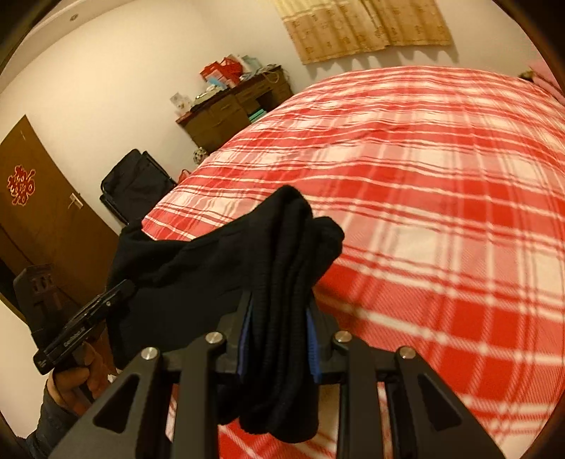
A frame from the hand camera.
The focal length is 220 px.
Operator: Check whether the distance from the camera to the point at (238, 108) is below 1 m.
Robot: Nope.
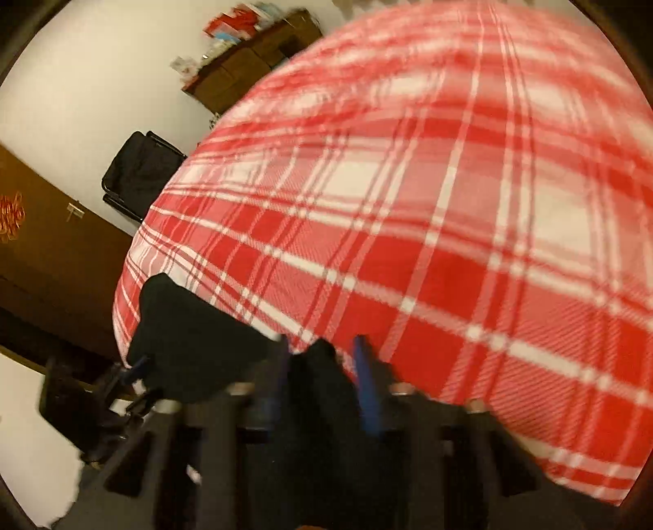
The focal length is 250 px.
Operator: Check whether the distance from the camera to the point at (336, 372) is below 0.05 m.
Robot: Nope.
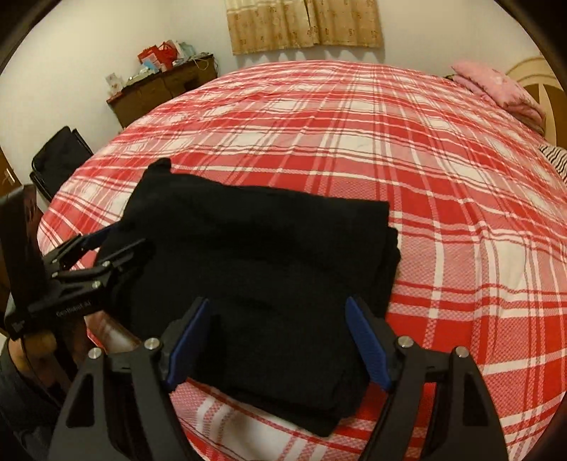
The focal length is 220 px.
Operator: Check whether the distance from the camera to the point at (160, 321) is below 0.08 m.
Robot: Nope.
